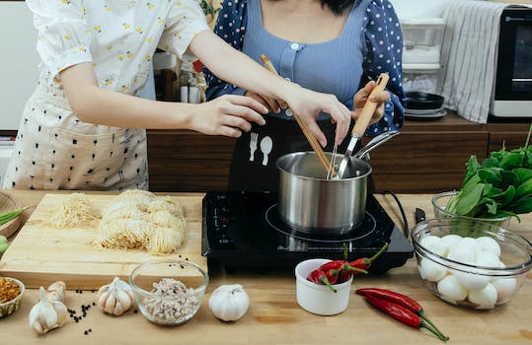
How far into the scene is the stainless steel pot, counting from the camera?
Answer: 1.46 m
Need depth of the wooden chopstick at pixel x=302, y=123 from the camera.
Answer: 1.60 m
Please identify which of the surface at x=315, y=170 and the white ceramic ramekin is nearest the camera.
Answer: The white ceramic ramekin
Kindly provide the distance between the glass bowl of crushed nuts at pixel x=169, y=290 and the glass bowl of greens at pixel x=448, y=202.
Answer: 0.58 m
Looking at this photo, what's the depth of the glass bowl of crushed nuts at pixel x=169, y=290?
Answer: 1.36 m
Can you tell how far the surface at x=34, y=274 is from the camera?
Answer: 1.42 m
